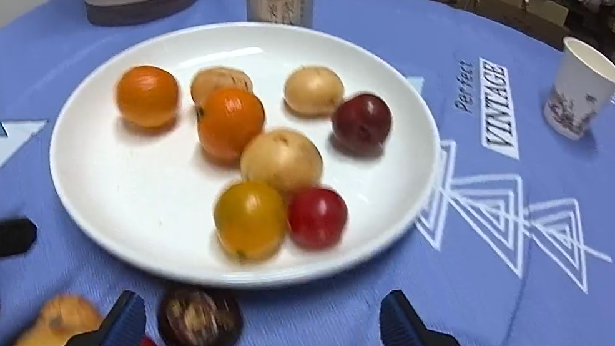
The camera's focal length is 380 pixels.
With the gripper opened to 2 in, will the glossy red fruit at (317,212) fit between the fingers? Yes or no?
yes

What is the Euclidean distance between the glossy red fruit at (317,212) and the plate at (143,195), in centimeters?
around 10.9 cm

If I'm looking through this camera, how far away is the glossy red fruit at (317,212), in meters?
around 0.188 m

